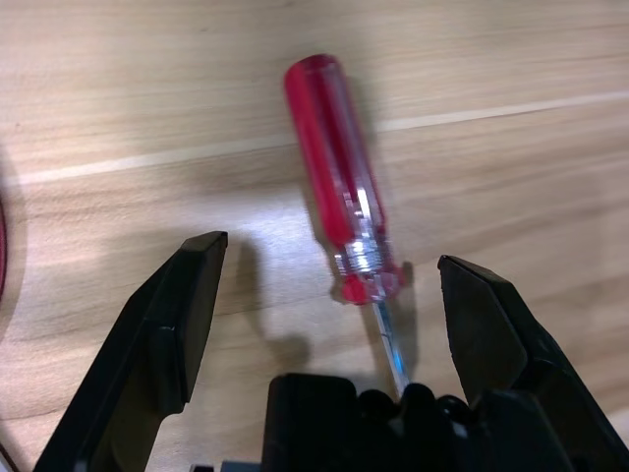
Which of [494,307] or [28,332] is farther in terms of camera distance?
[28,332]

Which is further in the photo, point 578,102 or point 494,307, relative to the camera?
point 578,102

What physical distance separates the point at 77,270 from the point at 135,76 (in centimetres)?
7.0

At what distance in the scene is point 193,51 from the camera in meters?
0.139

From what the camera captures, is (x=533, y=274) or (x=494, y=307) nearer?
(x=494, y=307)

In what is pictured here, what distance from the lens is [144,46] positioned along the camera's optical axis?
0.447 ft

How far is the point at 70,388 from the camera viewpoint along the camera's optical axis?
0.403ft

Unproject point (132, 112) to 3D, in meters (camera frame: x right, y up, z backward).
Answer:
(-0.062, 0.044, -0.133)

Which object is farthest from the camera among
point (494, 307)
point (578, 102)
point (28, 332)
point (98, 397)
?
point (578, 102)

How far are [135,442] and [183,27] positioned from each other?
135mm

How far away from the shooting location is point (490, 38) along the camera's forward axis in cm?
15.6

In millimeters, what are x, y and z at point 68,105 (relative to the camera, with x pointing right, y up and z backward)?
(-82, 46, -130)

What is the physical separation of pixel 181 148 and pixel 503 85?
131 mm

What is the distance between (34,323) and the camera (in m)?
0.123

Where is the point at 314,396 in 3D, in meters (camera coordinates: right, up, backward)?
(0.001, -0.025, -0.061)

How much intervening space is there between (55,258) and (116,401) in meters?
0.084

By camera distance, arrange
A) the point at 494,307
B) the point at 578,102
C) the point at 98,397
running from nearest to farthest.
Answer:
the point at 98,397 → the point at 494,307 → the point at 578,102

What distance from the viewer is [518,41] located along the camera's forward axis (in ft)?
0.519

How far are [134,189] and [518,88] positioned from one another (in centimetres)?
15.6

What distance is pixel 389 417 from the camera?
0.199ft

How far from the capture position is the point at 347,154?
0.399 feet

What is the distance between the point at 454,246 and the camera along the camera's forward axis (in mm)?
147

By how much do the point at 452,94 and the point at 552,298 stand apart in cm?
9.1
